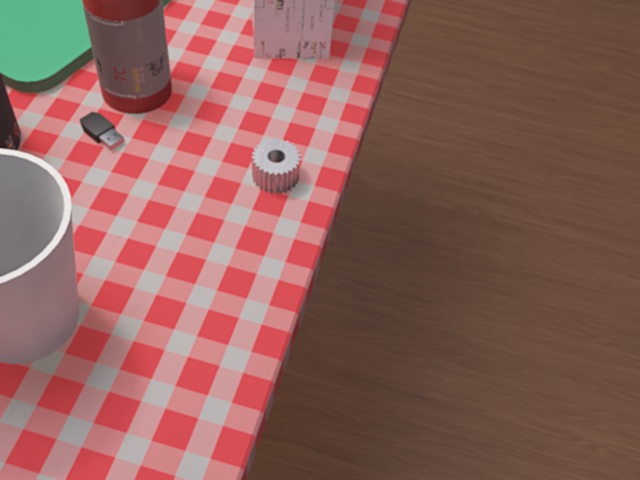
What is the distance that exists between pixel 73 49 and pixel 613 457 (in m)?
0.888

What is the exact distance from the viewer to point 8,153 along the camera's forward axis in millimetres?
392

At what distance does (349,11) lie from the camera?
632mm

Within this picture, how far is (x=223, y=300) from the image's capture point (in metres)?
0.460

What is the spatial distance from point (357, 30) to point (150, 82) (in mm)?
182

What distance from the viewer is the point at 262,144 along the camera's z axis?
51.0cm

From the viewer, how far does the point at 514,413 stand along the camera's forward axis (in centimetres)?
109.8

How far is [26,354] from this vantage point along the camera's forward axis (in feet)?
1.369

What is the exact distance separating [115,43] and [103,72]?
3.3cm

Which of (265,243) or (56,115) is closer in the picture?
(265,243)

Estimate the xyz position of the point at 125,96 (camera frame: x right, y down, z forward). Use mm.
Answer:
(-134, -99, 533)

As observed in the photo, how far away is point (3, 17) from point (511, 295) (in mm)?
870

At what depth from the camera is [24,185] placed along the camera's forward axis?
405 millimetres

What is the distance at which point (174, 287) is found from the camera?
0.463 metres

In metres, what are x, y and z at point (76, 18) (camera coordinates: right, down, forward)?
(-0.188, -0.171, 0.595)

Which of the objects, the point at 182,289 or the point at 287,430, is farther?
the point at 287,430
